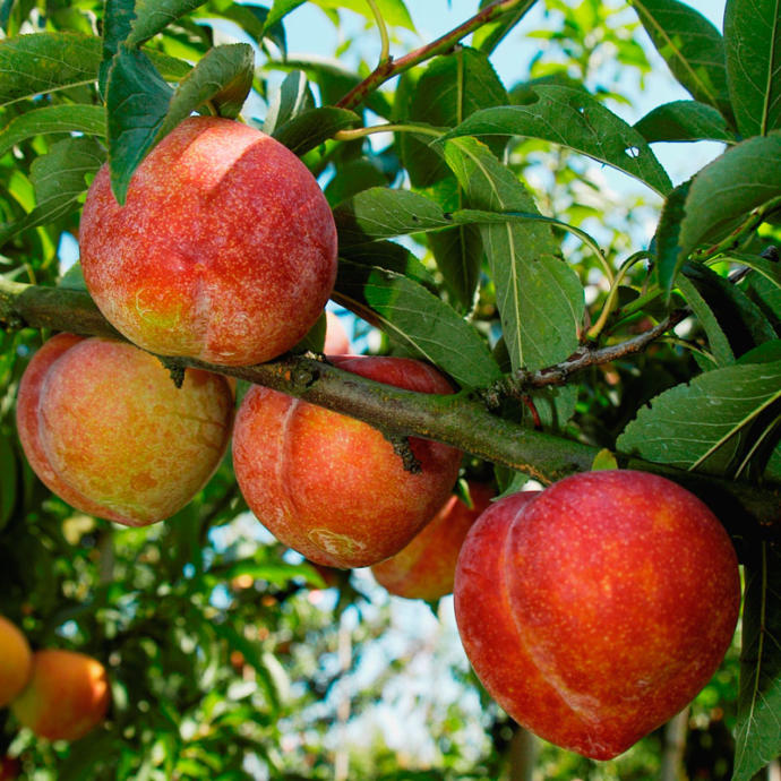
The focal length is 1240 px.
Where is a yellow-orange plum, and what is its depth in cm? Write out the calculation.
Pixel: (597, 606)
Edges: (486, 685), (717, 522)
Span in pixels = √((717 − 486)² + (685 − 522)²) = 283 px
Real span ≈ 5.9 cm
Distance from the camera = focal length × real span / span in pixels = 1240 × 5.9 / 283 = 25.9 cm
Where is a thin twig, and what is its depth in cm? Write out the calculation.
Pixel: (590, 359)
Edges: (506, 391), (687, 314)
Span in pixels = √((687 − 506)² + (391 − 314)²) = 197 px
Real span ≈ 4.7 cm
Distance from the camera = focal length × real span / span in pixels = 1240 × 4.7 / 197 = 29.6 cm
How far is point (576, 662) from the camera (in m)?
0.26
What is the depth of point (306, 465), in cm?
31.9
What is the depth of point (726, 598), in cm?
25.7
